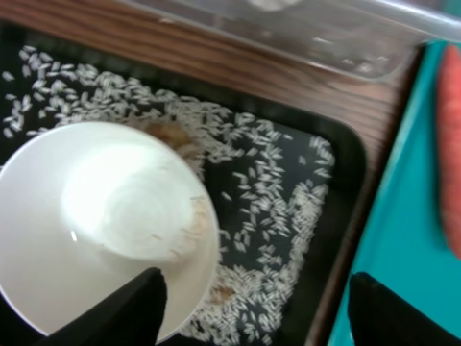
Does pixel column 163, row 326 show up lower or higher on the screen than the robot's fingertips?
Lower.
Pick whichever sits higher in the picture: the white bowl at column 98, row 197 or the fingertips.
The white bowl at column 98, row 197.
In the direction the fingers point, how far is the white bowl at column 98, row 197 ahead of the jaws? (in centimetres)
10.9
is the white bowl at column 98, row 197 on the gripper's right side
No.
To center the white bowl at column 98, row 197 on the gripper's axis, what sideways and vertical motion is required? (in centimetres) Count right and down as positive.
(-10.7, 3.4)
